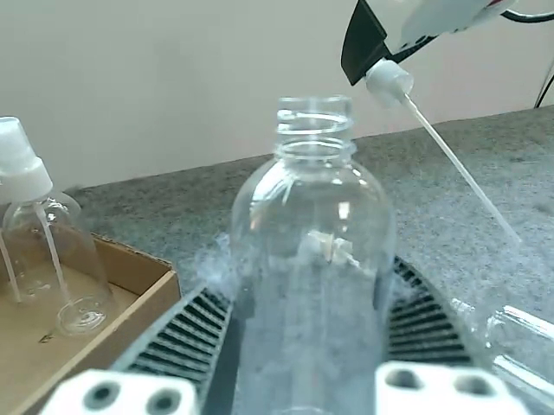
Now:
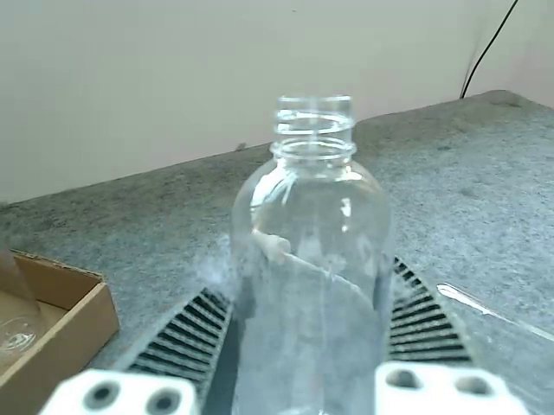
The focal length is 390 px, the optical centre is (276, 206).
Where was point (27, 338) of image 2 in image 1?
[98, 317]
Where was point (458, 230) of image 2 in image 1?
[532, 248]
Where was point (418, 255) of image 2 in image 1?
[488, 271]
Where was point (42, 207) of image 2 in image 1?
[113, 194]
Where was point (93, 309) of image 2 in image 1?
[162, 295]
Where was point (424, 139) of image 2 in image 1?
[495, 149]
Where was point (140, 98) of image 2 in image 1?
[209, 93]
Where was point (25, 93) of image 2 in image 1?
[105, 84]
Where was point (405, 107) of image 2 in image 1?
[474, 114]
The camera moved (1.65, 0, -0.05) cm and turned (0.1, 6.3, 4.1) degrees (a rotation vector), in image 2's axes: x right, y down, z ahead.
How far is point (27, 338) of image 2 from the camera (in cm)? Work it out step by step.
In image 1: (98, 317)
Lens distortion: small
Corrected for the turn = (98, 317) rotated by (-0.1, -6.3, -4.1) degrees = (52, 339)
Disparity in x = 52 - 27 = 25 px
Pixels from centre = 52 - 276 = -224 px
Depth = (focal length * move right - pixels from centre * move ahead) / disparity = (390 * 1.65 - (-224) * (-0.05)) / 25 = (643.5 - 11.2) / 25 = 632.3 / 25 = 25.3 cm
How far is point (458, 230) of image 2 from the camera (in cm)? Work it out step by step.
In image 1: (532, 248)
Lens distortion: small
Corrected for the turn = (532, 248) rotated by (-0.1, -6.3, -4.1) degrees = (477, 230)
Disparity in x = 477 - 458 = 19 px
Pixels from centre = 477 - 276 = 201 px
Depth = (focal length * move right - pixels from centre * move ahead) / disparity = (390 * 1.65 - 201 * (-0.05)) / 19 = (643.5 - (-10.05)) / 19 = 653.55 / 19 = 34.4 cm
